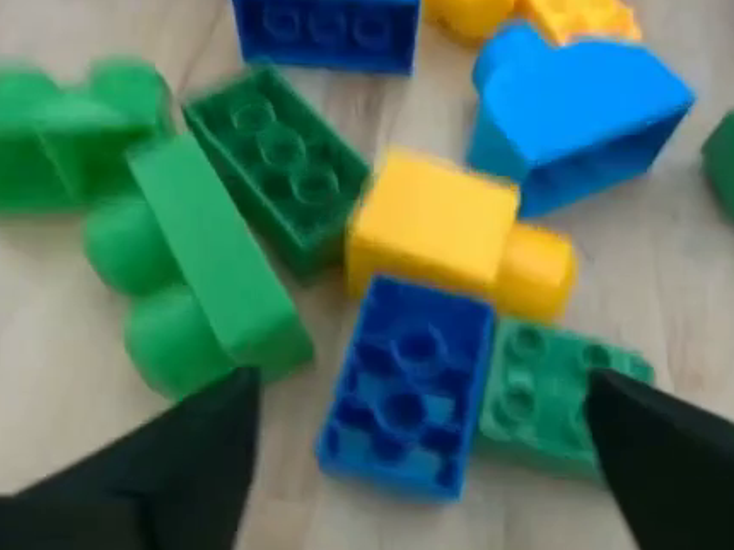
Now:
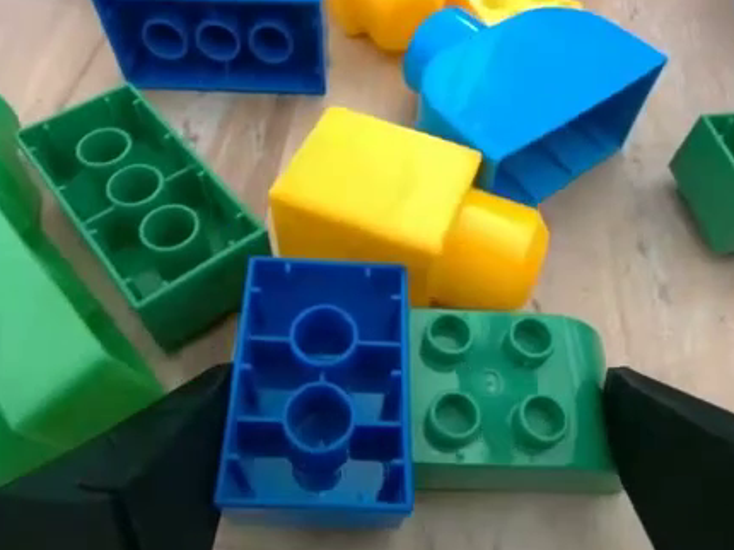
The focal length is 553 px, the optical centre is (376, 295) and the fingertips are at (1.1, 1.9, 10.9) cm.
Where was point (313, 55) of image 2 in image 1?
[406, 45]
